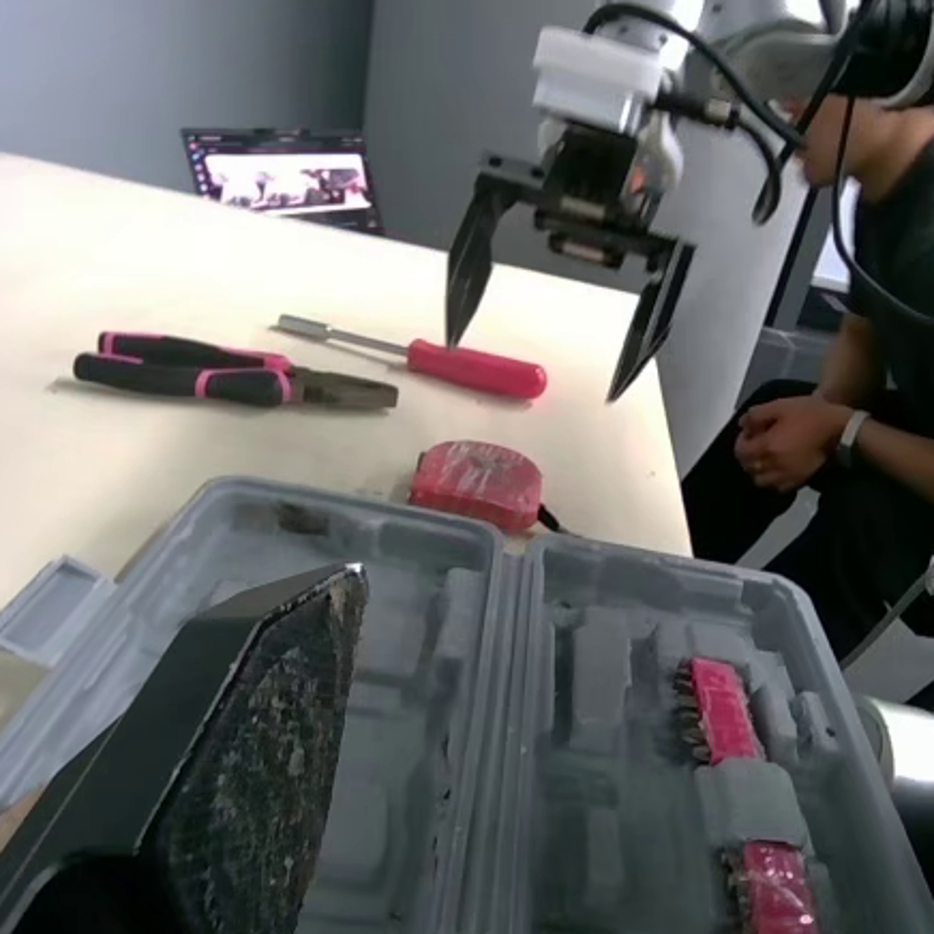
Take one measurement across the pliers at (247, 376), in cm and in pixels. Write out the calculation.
Physical size ≈ 15.1 cm
Opposite edges: (81, 355), (398, 395)
Size in pixels = √((398 - 81)² + (395 - 355)²) = 320 px
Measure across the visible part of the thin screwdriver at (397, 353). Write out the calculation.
Physical size ≈ 16.8 cm
Opposite edges: (278, 328), (544, 385)
Size in pixels = √((544 - 278)² + (385 - 328)²) = 272 px
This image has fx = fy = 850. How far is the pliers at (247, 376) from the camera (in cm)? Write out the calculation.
Depth = focal length · physical size / size in pixels = 850 · 15.1 / 320 = 40.1 cm
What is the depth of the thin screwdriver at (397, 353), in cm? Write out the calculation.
Depth = focal length · physical size / size in pixels = 850 · 16.8 / 272 = 52.5 cm
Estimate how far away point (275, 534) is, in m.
0.315
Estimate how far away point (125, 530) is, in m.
0.310
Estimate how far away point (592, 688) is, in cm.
27.3
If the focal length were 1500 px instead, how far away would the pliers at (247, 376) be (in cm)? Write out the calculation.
Depth = focal length · physical size / size in pixels = 1500 · 15.1 / 320 = 70.8 cm
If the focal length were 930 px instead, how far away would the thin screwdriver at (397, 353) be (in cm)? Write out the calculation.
Depth = focal length · physical size / size in pixels = 930 · 16.8 / 272 = 57.4 cm
